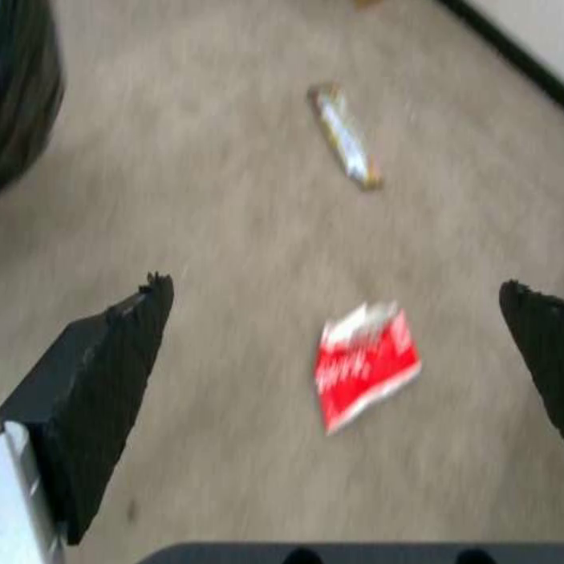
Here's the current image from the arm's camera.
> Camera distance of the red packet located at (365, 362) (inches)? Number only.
21
